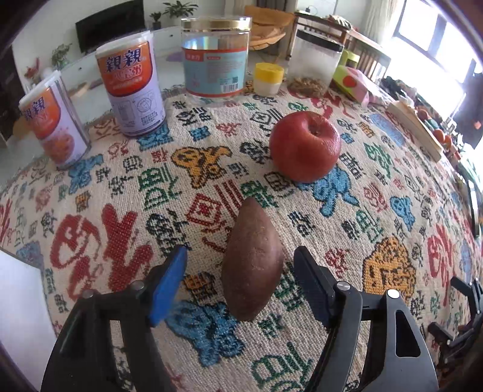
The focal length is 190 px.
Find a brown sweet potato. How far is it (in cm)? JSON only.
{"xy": [251, 265], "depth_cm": 10.2}
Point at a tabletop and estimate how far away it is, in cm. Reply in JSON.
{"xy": [377, 211], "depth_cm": 16.6}
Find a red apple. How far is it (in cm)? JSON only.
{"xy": [304, 146], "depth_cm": 13.4}
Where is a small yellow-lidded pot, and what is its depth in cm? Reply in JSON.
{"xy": [269, 78], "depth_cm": 22.8}
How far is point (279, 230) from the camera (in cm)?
14.5
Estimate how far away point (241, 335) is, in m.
0.10
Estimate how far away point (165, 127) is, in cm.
19.7
